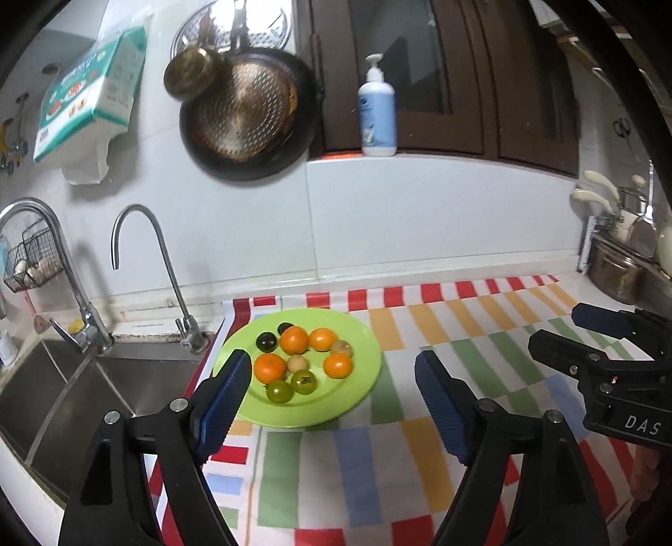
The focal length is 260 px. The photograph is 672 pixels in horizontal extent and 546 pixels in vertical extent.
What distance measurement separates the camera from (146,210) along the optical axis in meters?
0.27

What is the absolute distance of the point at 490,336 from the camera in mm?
338

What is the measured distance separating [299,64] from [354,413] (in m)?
0.46

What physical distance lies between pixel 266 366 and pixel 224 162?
29.0 cm

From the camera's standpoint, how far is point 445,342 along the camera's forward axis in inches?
13.44

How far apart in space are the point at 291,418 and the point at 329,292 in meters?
0.25

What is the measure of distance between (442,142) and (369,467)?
536mm

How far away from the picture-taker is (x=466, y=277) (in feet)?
1.52

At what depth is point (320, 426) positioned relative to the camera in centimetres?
24.3

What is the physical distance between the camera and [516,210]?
420 mm

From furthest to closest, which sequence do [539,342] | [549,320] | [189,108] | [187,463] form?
[549,320]
[189,108]
[539,342]
[187,463]

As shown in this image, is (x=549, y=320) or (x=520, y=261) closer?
(x=549, y=320)

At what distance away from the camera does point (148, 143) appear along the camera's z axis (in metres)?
0.32

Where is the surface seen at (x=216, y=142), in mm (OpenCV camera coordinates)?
(-167, -206, 303)

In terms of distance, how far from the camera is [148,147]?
1.044 feet

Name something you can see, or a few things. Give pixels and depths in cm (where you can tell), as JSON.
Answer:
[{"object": "green plate", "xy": [361, 374], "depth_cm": 29.1}, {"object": "striped cloth", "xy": [420, 336], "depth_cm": 36.1}, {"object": "sink", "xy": [105, 378]}]

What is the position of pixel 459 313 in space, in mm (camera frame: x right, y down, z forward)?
(215, 48, 399)

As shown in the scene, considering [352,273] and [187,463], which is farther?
[352,273]
